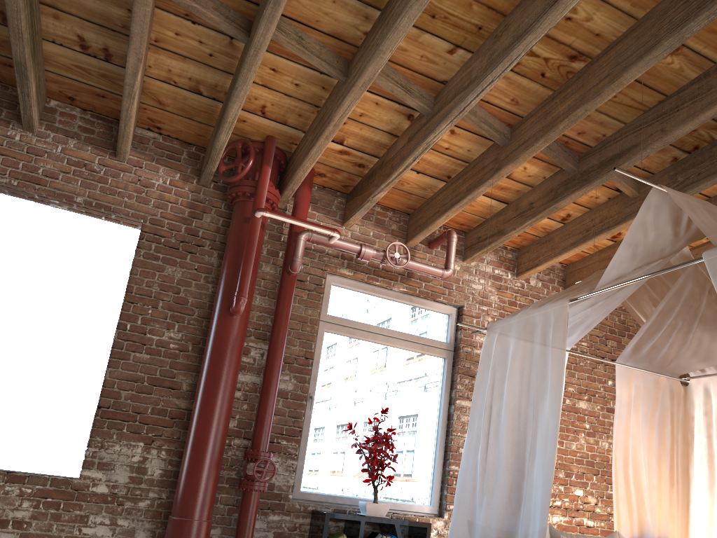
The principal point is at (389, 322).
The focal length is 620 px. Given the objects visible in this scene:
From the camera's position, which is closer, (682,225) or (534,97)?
(682,225)

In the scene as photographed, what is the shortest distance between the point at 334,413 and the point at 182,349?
1.26 meters

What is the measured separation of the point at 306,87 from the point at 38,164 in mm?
1912

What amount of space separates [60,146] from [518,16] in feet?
10.4

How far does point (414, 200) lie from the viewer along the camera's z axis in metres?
5.15

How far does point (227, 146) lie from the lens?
4.53 m

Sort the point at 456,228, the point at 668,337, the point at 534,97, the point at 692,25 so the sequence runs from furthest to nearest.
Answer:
the point at 456,228, the point at 668,337, the point at 534,97, the point at 692,25

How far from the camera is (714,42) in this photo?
3281mm

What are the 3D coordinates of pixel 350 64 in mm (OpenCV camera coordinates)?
(-236, -1520, 3646)

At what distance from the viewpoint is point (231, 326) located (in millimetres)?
4227

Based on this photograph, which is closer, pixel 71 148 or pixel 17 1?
pixel 17 1

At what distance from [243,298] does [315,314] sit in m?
0.82

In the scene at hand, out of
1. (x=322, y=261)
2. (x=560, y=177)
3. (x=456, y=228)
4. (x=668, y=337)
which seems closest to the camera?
(x=668, y=337)

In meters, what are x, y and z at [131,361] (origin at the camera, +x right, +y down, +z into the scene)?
(-1.76, 0.26, 4.21)

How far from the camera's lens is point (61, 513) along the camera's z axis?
12.7ft

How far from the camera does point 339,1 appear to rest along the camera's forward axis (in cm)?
325

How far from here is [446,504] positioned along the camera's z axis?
197 inches

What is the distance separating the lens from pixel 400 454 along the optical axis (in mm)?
5031

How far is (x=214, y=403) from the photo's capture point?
4.08 meters

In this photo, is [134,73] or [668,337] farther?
[668,337]

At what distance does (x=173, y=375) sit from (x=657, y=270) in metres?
3.26

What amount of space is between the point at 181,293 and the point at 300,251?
2.97ft

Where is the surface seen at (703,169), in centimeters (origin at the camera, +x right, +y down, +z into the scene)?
(207, -101, 408)
